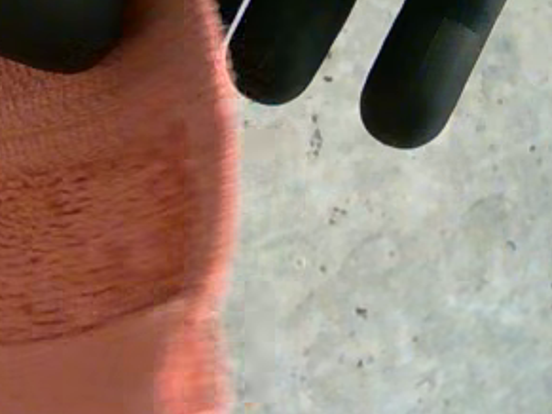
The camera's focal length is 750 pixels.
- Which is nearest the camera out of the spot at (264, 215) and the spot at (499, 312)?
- Pretty sure it's the spot at (264, 215).
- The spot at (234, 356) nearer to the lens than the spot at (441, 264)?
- yes
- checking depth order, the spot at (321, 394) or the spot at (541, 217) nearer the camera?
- Should be the spot at (321, 394).
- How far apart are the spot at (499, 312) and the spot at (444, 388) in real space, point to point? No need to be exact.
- I'd say 10 cm.
